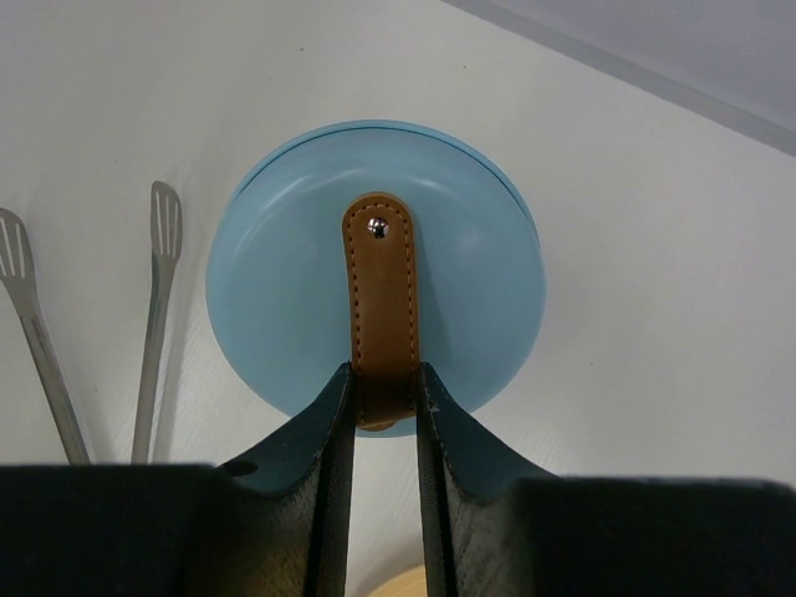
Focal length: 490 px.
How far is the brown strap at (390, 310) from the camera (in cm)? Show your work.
Real size: about 1.9 cm
Endpoints: (351, 313), (417, 308)
Size in the image = sqrt((417 - 351)^2 + (313 - 308)^2) = 66 px
Depth = focal length * real size / size in the image = 490 * 1.9 / 66 = 14.1 cm
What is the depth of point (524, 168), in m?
0.380
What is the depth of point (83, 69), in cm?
39.3
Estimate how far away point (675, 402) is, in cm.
36.1
